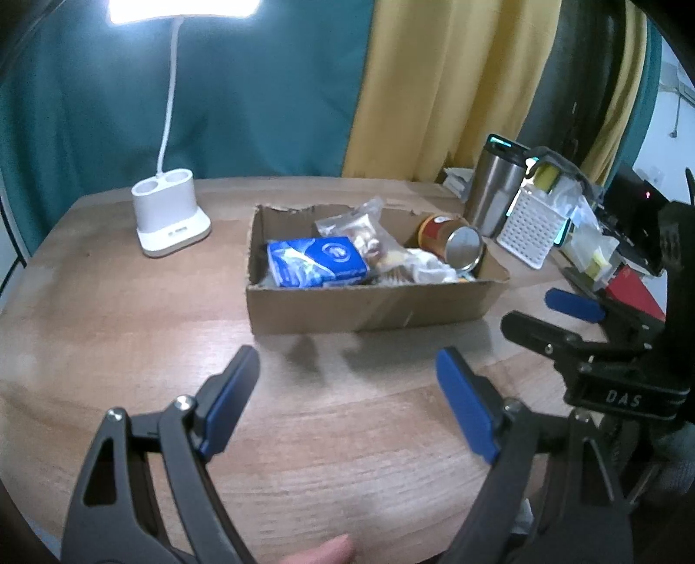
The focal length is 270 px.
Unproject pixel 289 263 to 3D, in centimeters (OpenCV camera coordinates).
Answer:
(-4.3, -1.3, 20.1)

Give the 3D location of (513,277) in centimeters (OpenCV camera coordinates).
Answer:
(26.2, -0.5, 35.9)

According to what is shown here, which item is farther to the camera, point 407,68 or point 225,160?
point 225,160

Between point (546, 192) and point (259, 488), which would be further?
point (546, 192)

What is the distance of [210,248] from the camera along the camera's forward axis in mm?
298

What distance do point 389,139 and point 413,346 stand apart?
1.347 ft

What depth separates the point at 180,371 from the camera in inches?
7.23

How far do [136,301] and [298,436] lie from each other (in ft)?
0.70

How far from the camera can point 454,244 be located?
0.26 metres

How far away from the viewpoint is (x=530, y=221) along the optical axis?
0.35 meters

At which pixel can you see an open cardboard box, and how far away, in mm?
(369, 306), 217 mm

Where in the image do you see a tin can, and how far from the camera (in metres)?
(454, 241), 0.263 metres

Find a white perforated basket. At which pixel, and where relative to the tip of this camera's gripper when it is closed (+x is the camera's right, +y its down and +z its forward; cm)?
(532, 230), offset (31.0, -11.9, 22.7)

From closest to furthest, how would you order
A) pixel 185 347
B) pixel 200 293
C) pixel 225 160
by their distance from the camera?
1. pixel 185 347
2. pixel 200 293
3. pixel 225 160

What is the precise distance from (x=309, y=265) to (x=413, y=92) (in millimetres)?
414

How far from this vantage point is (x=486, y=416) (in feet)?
0.22

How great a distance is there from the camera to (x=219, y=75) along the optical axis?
0.972ft

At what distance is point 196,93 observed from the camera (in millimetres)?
306

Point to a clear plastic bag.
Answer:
[356, 226]

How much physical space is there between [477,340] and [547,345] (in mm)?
163

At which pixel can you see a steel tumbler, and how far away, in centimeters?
(495, 187), 37.0 centimeters

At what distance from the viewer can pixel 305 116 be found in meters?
0.40

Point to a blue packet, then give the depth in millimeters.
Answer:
(315, 263), 203 millimeters
